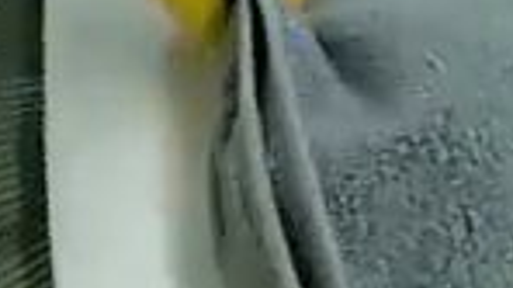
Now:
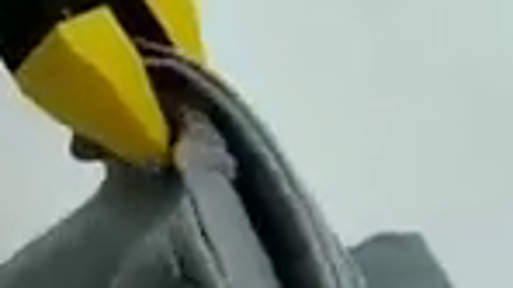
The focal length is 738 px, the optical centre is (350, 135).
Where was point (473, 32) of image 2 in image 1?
out of view
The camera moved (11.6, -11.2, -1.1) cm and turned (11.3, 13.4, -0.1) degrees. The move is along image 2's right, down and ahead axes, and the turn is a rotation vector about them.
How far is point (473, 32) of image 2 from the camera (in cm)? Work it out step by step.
In image 1: out of view, so can't triangulate
Estimated depth ≈ 57.7 cm
